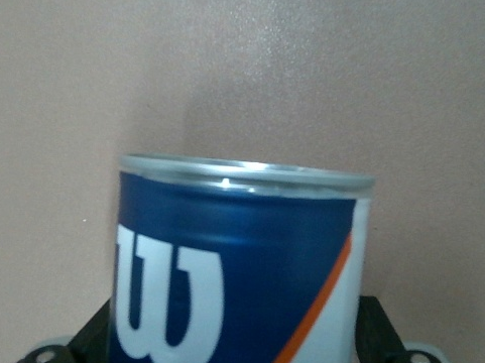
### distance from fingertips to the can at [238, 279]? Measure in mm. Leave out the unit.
86

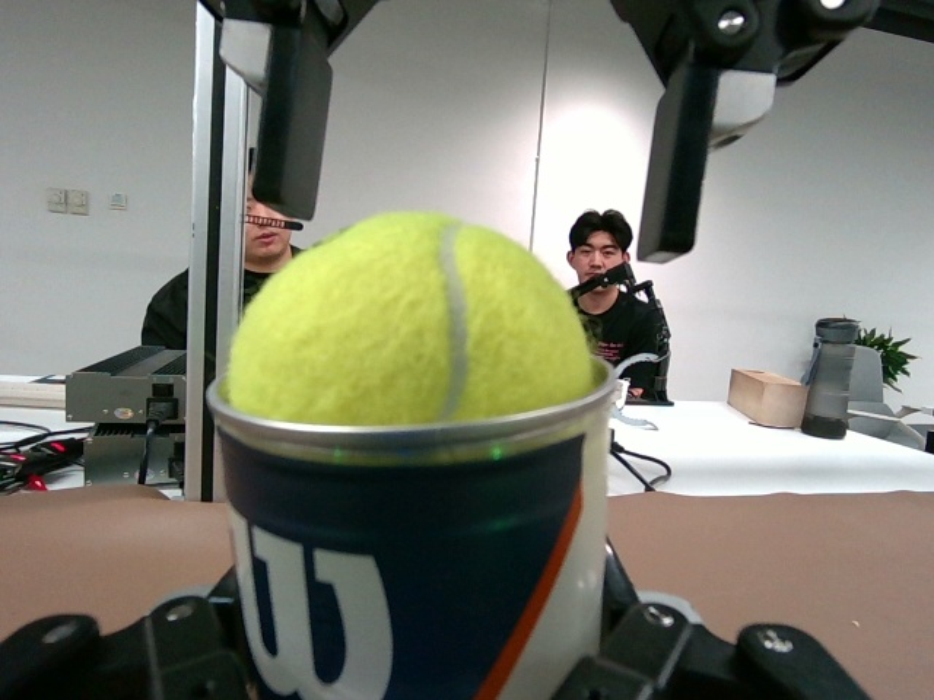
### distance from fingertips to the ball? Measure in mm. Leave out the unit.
106

